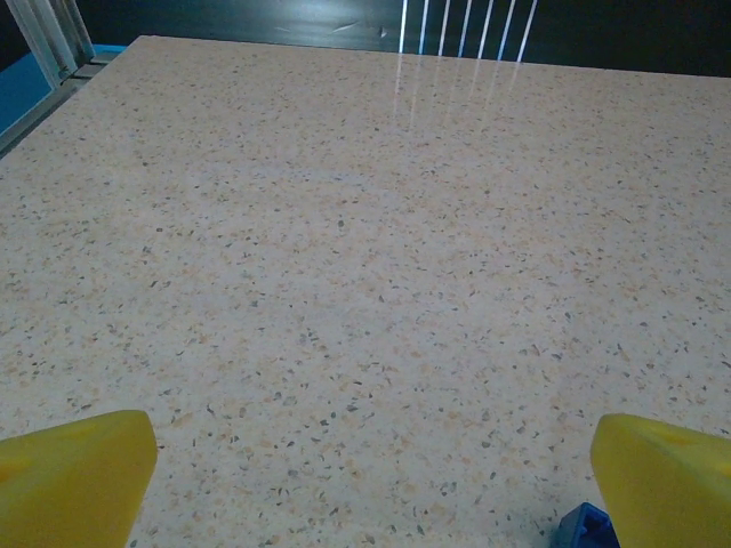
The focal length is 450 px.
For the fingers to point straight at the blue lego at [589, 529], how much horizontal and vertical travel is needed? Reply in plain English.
Go 2.6 inches to the right and 2.3 inches down.

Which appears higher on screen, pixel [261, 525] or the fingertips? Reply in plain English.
In the camera image, the fingertips appear higher than pixel [261, 525].

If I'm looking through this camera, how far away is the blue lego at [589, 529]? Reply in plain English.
Close to 5.3 inches.

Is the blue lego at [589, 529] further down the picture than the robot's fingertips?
Yes.

